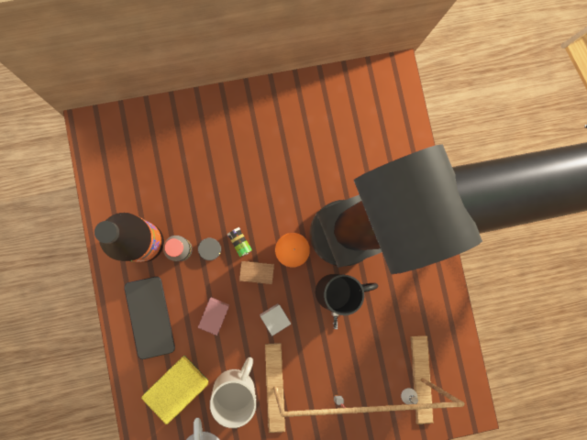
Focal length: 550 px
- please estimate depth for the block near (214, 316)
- around 38.6 in
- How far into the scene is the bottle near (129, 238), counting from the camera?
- around 31.6 in
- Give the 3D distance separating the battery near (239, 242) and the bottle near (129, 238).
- around 10.3 in
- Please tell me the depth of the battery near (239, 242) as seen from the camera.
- around 40.1 in
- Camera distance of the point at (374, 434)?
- around 40.9 in
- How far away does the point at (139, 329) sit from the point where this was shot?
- around 39.6 in
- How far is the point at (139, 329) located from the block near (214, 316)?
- around 5.8 in
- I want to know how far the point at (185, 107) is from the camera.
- around 41.6 in
